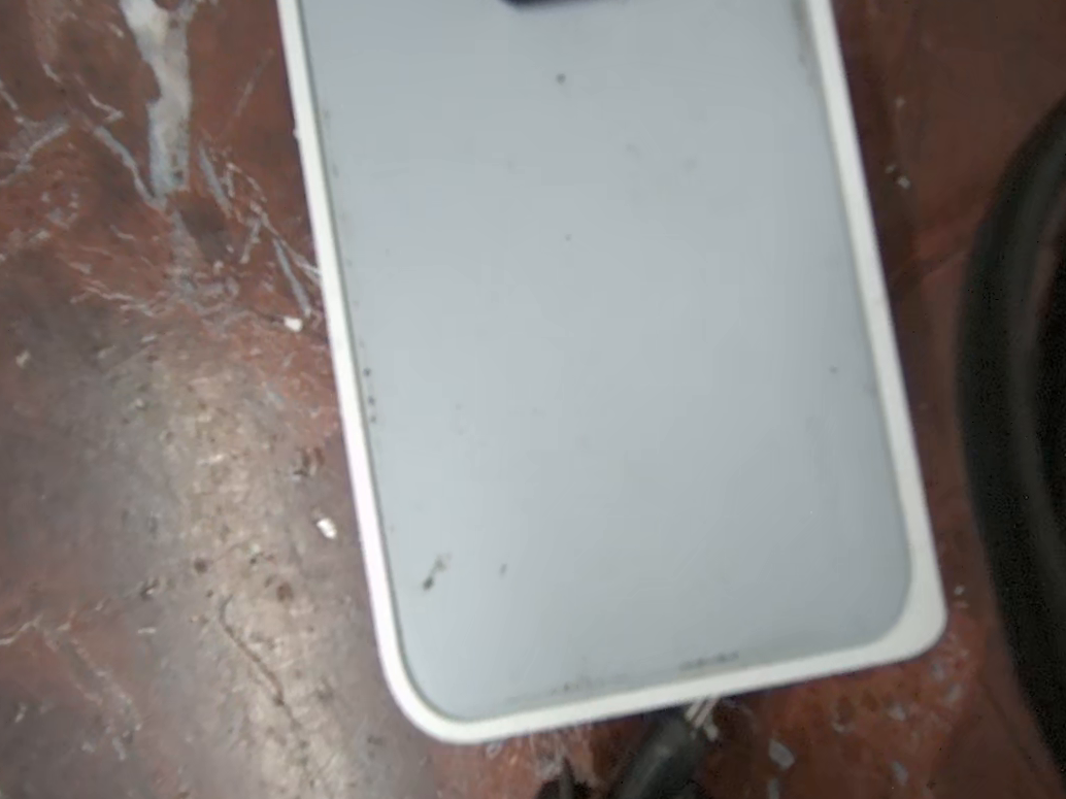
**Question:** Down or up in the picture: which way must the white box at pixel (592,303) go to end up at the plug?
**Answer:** Down.

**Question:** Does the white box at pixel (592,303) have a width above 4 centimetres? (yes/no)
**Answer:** Yes.

